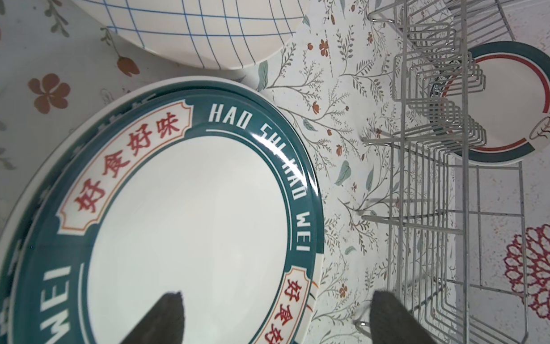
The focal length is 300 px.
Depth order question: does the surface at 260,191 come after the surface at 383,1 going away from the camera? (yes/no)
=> No
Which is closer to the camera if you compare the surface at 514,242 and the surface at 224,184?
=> The surface at 224,184
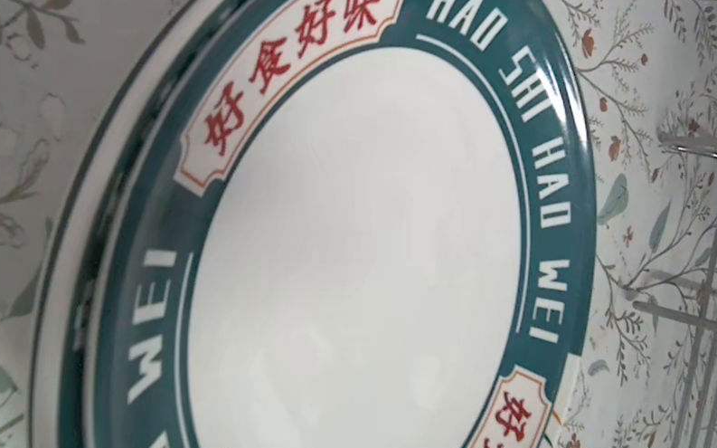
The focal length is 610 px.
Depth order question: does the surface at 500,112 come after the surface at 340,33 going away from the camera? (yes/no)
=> Yes
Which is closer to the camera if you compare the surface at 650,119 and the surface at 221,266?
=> The surface at 221,266
